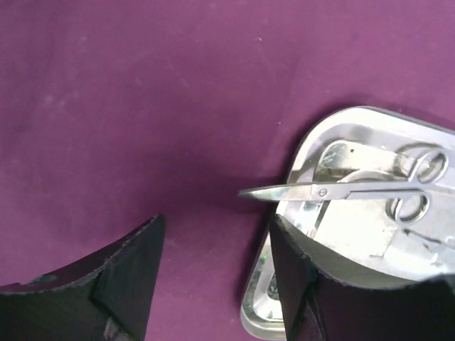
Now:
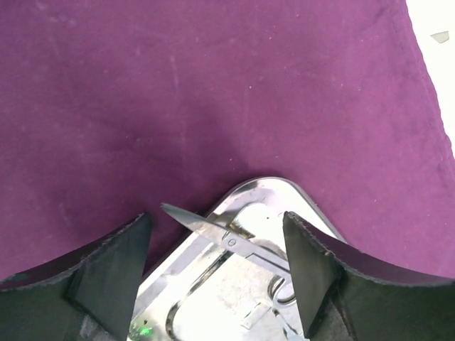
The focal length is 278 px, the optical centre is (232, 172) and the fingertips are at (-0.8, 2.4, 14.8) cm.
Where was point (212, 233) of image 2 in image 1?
[298, 194]
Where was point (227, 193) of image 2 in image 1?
[295, 151]
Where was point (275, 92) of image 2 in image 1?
[289, 25]
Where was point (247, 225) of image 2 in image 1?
[334, 164]
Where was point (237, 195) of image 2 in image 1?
[307, 147]
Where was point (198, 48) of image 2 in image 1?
[186, 38]
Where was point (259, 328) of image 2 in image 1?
[392, 252]
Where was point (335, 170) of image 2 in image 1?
[408, 62]
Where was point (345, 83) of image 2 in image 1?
out of view
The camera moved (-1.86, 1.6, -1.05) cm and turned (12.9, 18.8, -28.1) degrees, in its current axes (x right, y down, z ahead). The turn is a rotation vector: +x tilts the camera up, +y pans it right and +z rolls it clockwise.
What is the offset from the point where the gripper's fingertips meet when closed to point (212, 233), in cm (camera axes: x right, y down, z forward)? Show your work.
In image 1: (298, 194)
Lens distortion: small
Corrected for the turn = (298, 194) rotated by (-12.9, -18.8, 28.1) degrees = (175, 264)
Shift in x = 175 − 212 = -37 px
Pixels from centre = 175 − 232 = -57 px
Depth = (focal length × move right − pixels from centre × move ahead) ÷ shift = (278 × (-1.86) − (-57) × (-1.05)) ÷ (-37) = (-517.08 − 59.85) ÷ (-37) = -576.93 ÷ (-37) = 15.6 cm
Right of the camera = (x − centre x) × depth ÷ focal length = (212 − 232) × 15.6 ÷ 278 = -1.1 cm
Down from the camera = (y − centre y) × depth ÷ focal length = (233 − 172) × 15.6 ÷ 278 = 3.4 cm
From the fingertips = (right, down, depth) − fingertips = (-1.1, 3.4, 15.6) − (-0.8, 2.4, 14.8) = (-0.3, 1.0, 0.8) cm
Between the fingers? maybe
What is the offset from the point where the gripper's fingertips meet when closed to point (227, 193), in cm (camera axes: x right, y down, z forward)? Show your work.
In image 1: (295, 151)
Lens distortion: small
Corrected for the turn = (295, 151) rotated by (-12.9, -18.8, 28.1) degrees = (193, 222)
Shift in x = 193 − 227 = -34 px
Pixels from centre = 193 − 232 = -39 px
Depth = (focal length × move right − pixels from centre × move ahead) ÷ shift = (278 × (-1.86) − (-39) × (-1.05)) ÷ (-34) = (-517.08 − 40.95) ÷ (-34) = -558.03 ÷ (-34) = 16.4 cm
Right of the camera = (x − centre x) × depth ÷ focal length = (227 − 232) × 16.4 ÷ 278 = -0.3 cm
Down from the camera = (y − centre y) × depth ÷ focal length = (193 − 172) × 16.4 ÷ 278 = 1.2 cm
From the fingertips = (right, down, depth) − fingertips = (-0.3, 1.2, 16.4) − (-0.8, 2.4, 14.8) = (0.5, -1.2, 1.6) cm
Between the fingers? no
